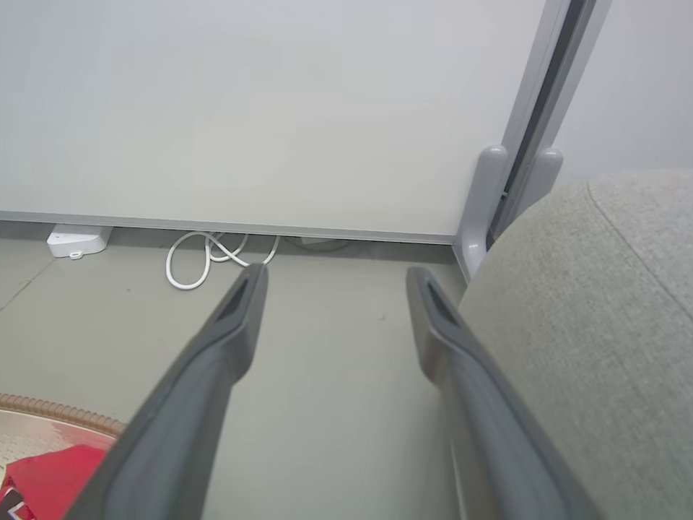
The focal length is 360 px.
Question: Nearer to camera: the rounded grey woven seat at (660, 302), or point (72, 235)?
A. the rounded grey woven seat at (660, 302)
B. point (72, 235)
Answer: A

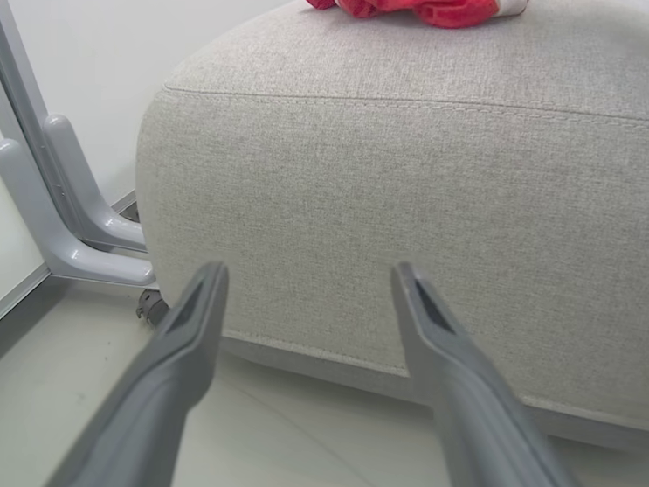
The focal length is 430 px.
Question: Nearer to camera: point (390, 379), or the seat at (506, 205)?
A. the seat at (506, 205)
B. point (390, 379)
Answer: A

